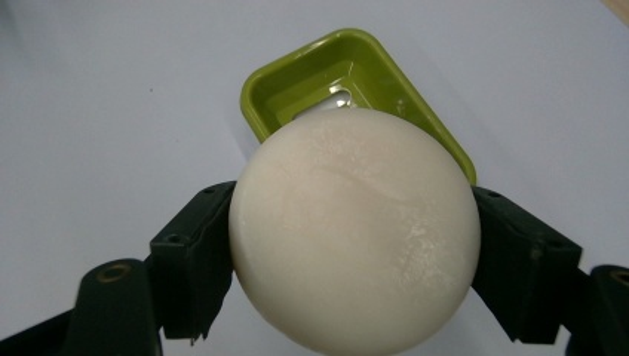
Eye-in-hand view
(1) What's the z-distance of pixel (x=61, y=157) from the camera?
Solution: Around 8.6 inches.
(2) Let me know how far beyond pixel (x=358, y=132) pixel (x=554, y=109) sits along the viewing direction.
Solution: Around 5.6 inches.
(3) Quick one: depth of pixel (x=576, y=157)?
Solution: Around 8.2 inches.
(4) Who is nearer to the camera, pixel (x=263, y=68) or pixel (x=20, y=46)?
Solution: Pixel (x=263, y=68).
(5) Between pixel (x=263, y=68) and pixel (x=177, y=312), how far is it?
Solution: Around 6.2 inches.
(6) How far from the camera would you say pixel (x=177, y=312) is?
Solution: Around 2.5 inches.
